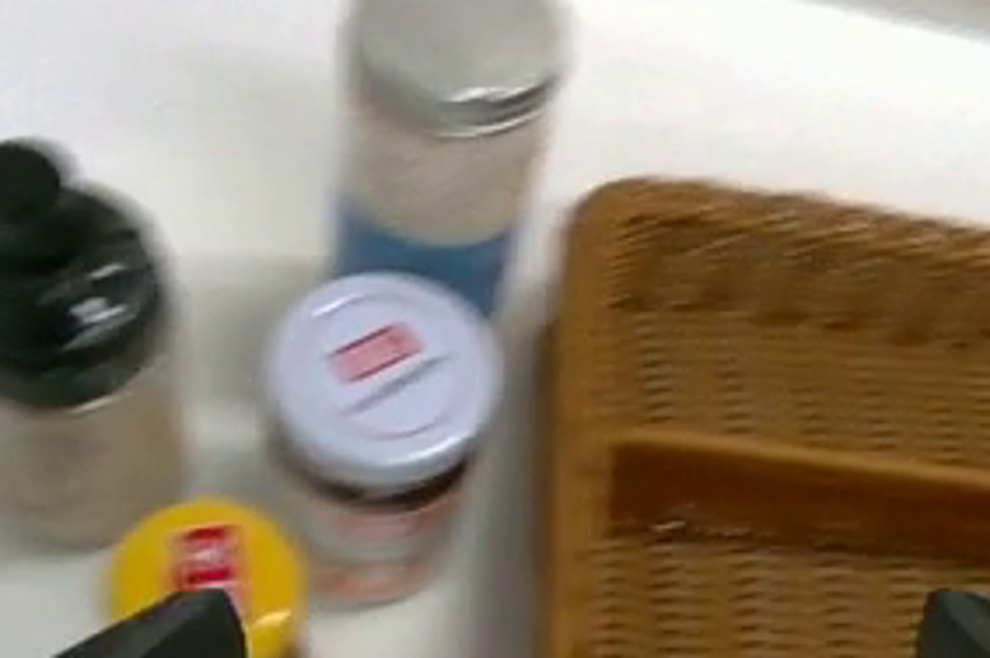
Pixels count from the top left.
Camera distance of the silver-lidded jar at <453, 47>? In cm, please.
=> 35.2 centimetres
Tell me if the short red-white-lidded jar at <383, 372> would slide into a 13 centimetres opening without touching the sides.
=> yes
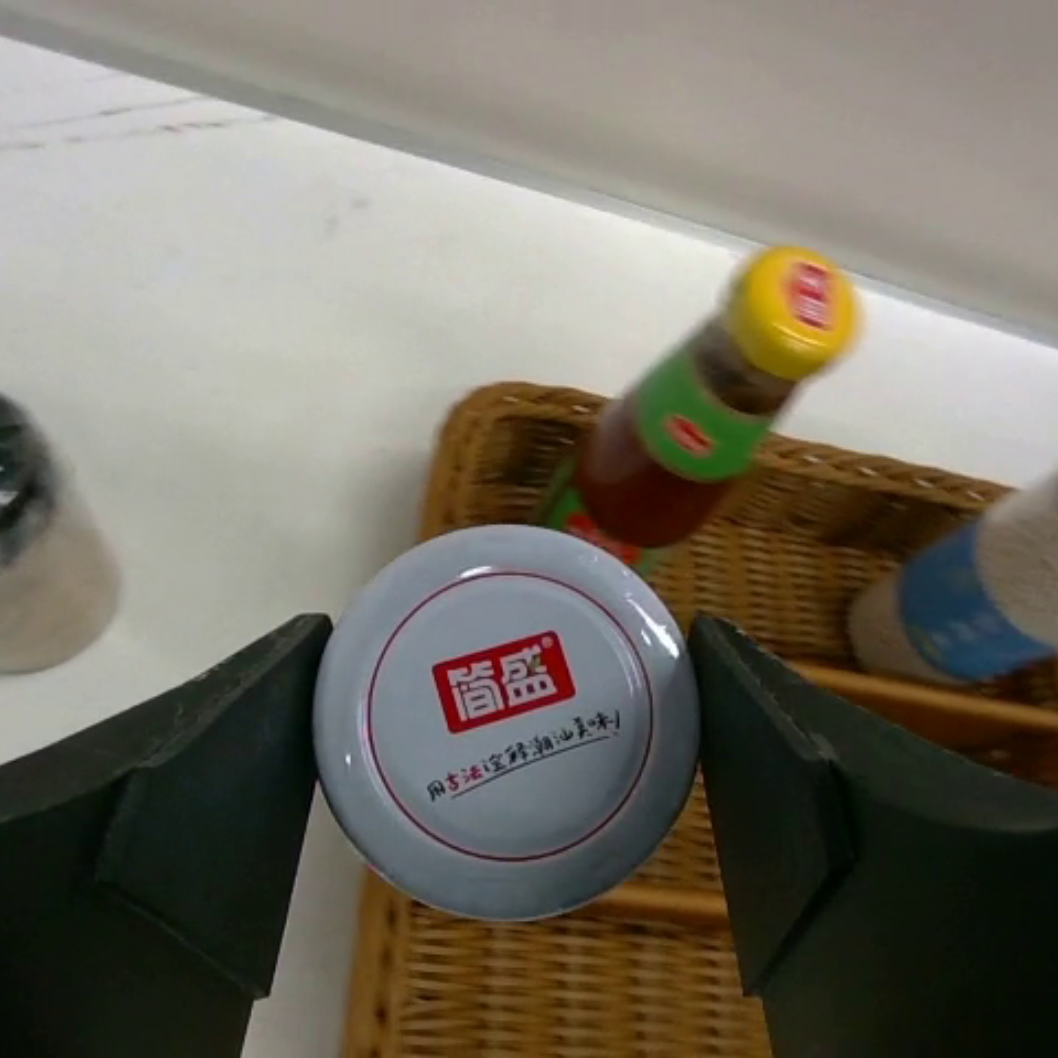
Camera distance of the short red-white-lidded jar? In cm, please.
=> 13.3 centimetres
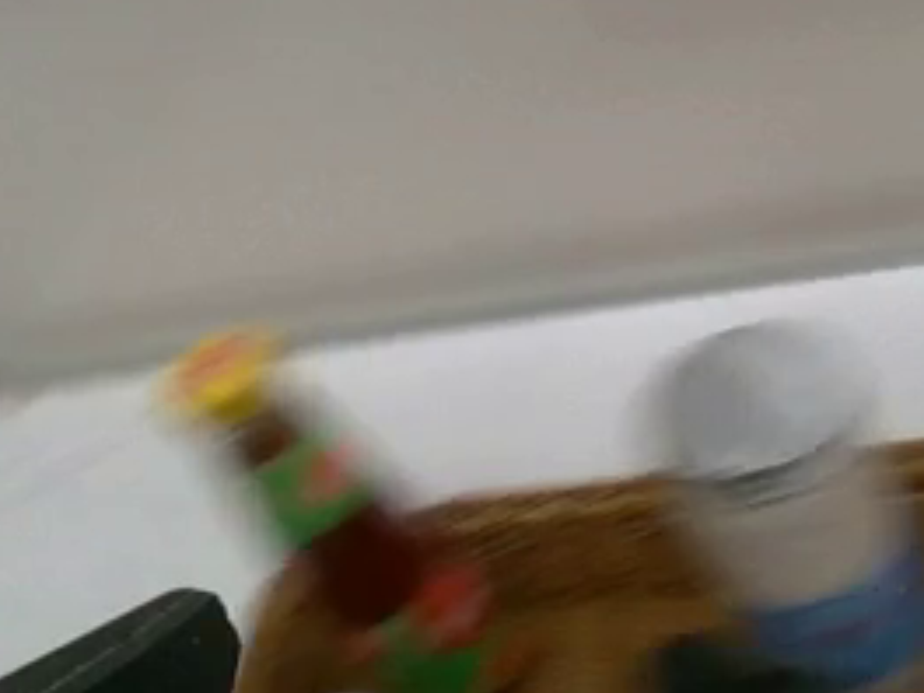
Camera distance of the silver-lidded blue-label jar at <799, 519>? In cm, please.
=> 37.8 centimetres
